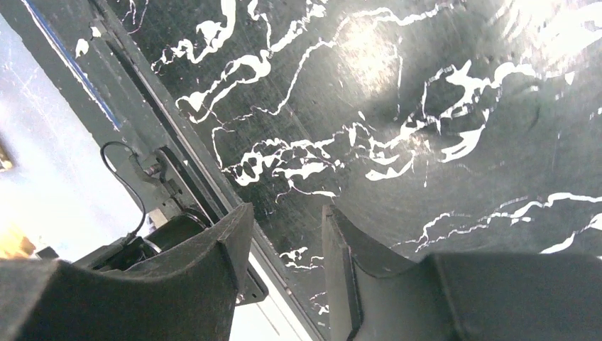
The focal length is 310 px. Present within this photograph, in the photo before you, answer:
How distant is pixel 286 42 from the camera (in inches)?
8.29

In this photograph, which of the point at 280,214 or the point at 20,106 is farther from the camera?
the point at 20,106

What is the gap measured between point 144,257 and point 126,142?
154 mm

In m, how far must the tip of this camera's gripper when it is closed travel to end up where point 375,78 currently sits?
0.105

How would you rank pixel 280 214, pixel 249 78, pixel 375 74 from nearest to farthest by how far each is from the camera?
1. pixel 375 74
2. pixel 249 78
3. pixel 280 214

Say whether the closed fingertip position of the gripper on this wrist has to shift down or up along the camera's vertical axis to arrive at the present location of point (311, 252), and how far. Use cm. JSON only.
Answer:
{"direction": "down", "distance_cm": 5.5}

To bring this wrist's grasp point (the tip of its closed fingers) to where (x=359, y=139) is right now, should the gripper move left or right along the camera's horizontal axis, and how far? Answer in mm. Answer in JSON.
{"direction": "right", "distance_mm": 49}

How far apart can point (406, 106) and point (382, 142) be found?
29mm

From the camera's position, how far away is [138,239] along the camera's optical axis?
10.41 inches

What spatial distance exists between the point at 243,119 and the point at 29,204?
0.554 metres

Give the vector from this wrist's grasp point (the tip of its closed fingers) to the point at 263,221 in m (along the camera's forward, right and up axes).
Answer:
(0.148, -0.029, -0.028)

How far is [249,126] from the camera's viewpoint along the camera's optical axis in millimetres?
256

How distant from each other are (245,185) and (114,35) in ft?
0.616

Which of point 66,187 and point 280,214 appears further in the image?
point 66,187

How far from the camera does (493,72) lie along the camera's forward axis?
0.165 m

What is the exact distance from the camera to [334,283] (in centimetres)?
9.8

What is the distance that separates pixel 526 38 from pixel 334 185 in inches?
5.80

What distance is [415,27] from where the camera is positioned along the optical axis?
0.173 metres

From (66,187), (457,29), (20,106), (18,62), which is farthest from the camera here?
(66,187)

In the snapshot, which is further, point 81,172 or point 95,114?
point 81,172

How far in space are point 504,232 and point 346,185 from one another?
10.9 centimetres

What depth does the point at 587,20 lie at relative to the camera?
0.141m

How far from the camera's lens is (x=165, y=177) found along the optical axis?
0.340 metres

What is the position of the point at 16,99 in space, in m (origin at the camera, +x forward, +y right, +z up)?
(0.415, -0.388, 0.102)

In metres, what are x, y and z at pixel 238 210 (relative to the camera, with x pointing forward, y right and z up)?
(0.131, -0.027, -0.016)

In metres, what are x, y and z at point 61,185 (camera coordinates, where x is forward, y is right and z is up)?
(0.467, -0.368, -0.017)

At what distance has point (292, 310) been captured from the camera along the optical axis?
34.0 centimetres
